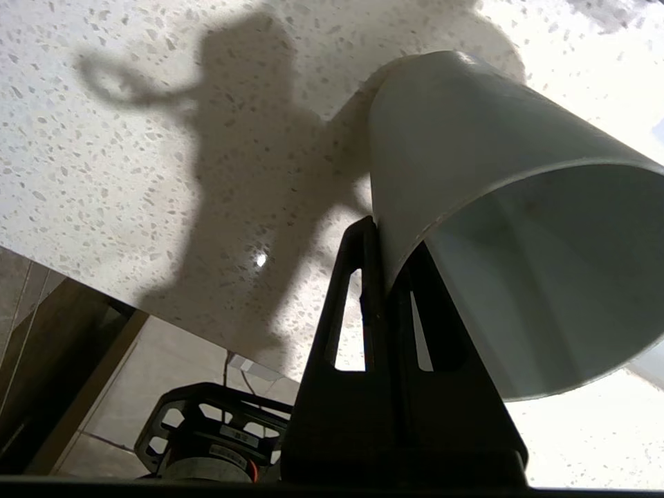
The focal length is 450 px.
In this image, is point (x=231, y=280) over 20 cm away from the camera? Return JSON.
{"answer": true}
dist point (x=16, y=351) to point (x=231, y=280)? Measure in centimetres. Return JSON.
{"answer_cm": 67.2}
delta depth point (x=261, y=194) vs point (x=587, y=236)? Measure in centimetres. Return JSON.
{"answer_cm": 8.9}
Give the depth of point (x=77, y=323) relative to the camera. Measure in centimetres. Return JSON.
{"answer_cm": 110.1}
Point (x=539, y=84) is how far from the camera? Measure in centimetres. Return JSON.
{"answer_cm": 20.2}
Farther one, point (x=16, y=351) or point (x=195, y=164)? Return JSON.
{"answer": "point (x=16, y=351)"}
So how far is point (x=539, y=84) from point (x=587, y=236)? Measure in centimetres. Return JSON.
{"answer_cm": 8.9}
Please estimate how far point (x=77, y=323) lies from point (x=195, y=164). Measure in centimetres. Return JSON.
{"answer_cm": 105.4}
